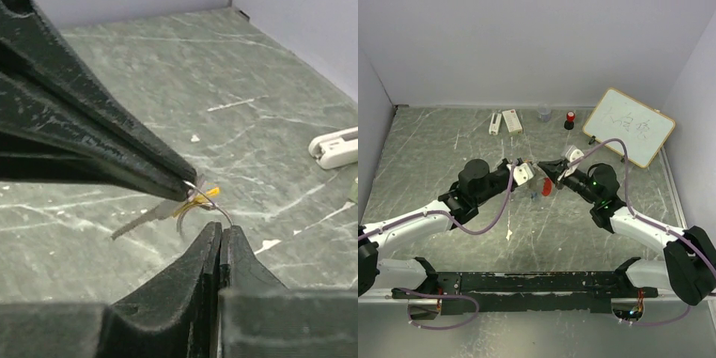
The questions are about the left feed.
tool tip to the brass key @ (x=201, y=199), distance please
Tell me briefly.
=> Looks like 2.3 centimeters.
